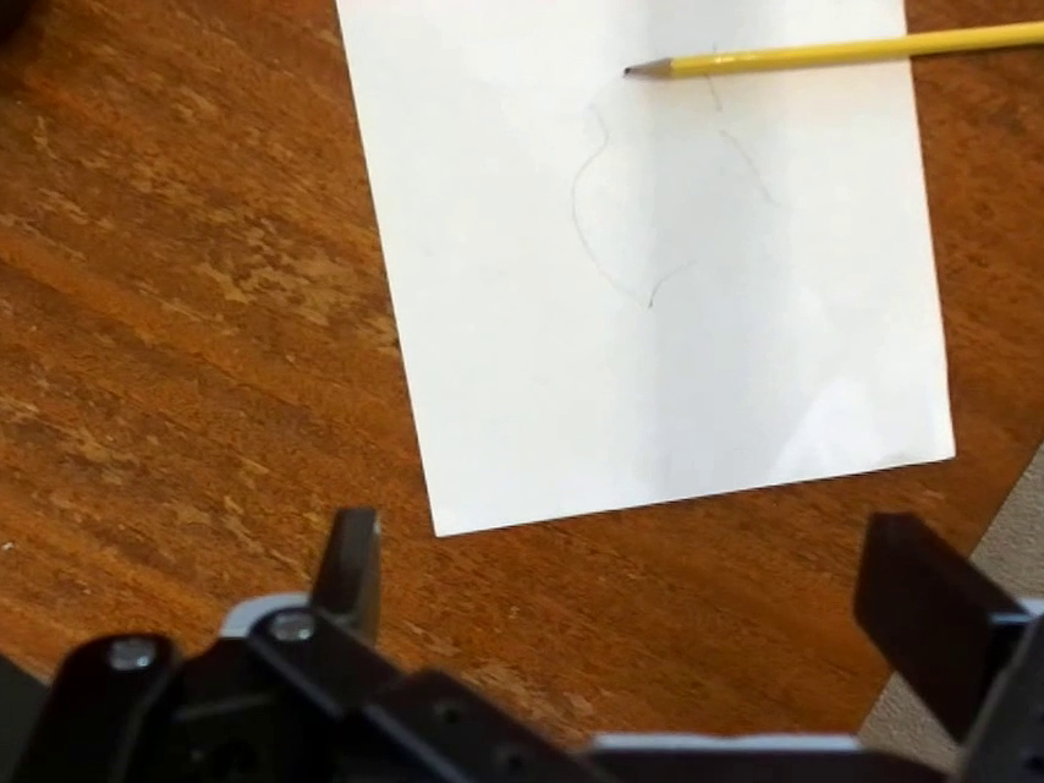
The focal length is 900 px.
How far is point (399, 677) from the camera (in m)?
0.099
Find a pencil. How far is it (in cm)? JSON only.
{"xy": [862, 50], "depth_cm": 34.8}
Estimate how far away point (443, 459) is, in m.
0.388
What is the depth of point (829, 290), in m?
0.363
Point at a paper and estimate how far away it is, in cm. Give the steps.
Pixel: (660, 275)
Endpoints: (387, 269), (925, 187)
Size in the image = √((925 - 387)² + (269 - 187)²) = 544 px
Real size ≈ 21.7 cm
Distance = focal length · real size / size in the image = 900 · 21.7 / 544 = 35.9 cm
